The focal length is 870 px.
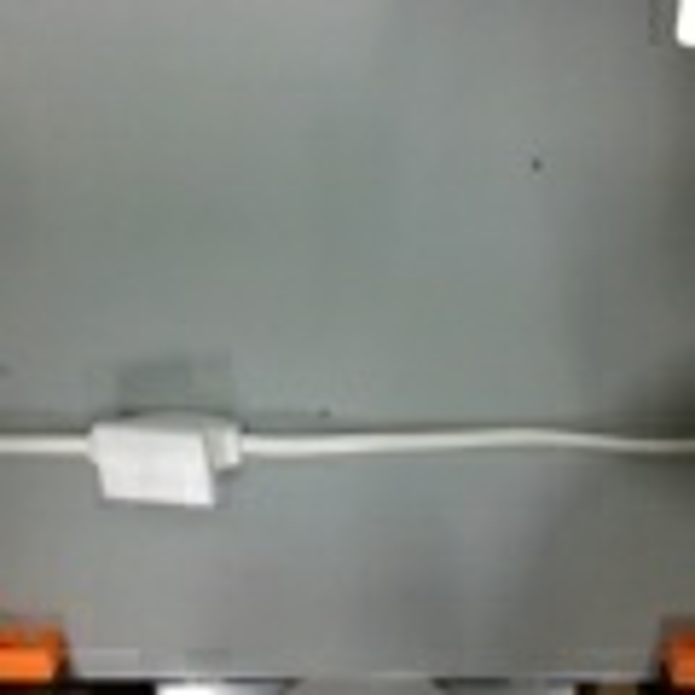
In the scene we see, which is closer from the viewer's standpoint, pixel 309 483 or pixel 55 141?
pixel 55 141

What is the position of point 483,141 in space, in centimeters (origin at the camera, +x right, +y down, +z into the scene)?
(3.7, -8.1, 30.5)

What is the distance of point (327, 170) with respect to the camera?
309mm

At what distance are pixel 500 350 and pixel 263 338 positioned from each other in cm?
9.1

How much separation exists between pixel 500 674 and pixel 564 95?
0.814ft

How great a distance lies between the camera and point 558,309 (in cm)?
32.8

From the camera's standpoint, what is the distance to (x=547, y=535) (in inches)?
14.42

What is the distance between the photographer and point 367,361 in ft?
1.102

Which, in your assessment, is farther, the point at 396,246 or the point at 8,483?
the point at 8,483

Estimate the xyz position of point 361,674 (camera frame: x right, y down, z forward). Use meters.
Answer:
(-0.006, 0.135, 0.396)

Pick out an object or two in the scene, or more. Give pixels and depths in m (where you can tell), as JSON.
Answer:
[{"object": "small white switch block", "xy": [159, 460], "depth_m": 0.325}, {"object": "white cable", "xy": [466, 443]}]

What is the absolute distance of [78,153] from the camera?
0.307 meters

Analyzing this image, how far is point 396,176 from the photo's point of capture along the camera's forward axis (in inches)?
12.18

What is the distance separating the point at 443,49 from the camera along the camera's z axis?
0.963ft

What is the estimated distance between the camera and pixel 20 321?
1.084 feet

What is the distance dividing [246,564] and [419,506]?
0.259 ft

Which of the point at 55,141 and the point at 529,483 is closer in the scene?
the point at 55,141

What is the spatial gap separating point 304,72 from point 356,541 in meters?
0.187
